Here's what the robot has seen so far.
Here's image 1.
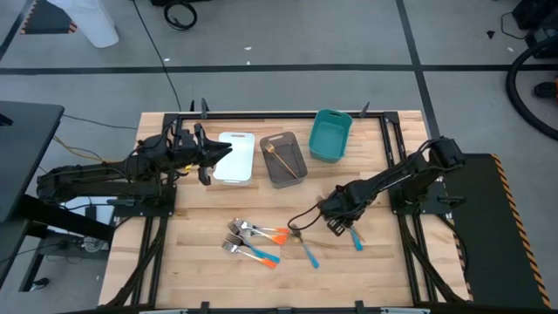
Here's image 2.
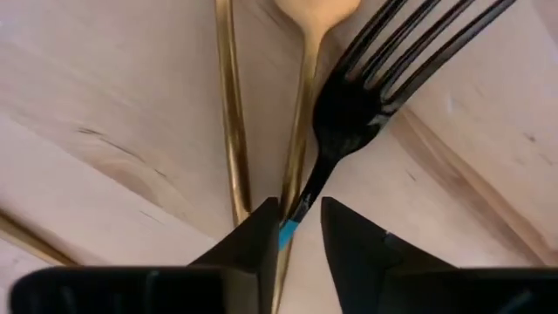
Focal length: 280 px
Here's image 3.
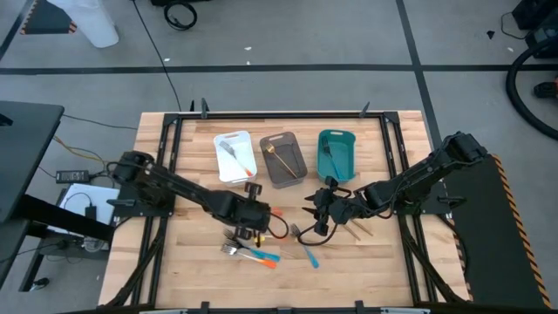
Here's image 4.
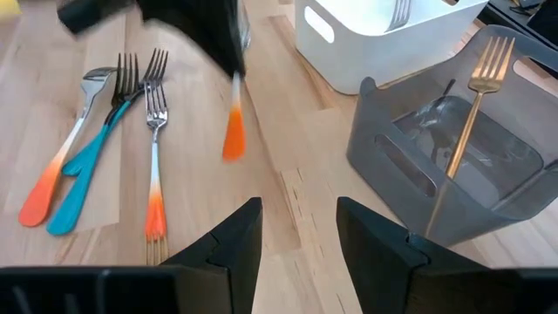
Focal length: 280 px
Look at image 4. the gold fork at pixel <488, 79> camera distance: 0.264 m
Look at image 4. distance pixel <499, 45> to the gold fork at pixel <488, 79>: 0.041 m
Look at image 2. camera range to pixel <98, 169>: 0.107 m
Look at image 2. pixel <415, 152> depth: 0.106 m
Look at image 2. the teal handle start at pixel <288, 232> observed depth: 0.119 m
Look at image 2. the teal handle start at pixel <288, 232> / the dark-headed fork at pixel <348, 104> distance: 0.058 m
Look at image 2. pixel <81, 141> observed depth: 0.101 m
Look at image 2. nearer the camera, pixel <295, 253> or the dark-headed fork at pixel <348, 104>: the dark-headed fork at pixel <348, 104>
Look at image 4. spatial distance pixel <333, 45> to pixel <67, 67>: 0.317 m
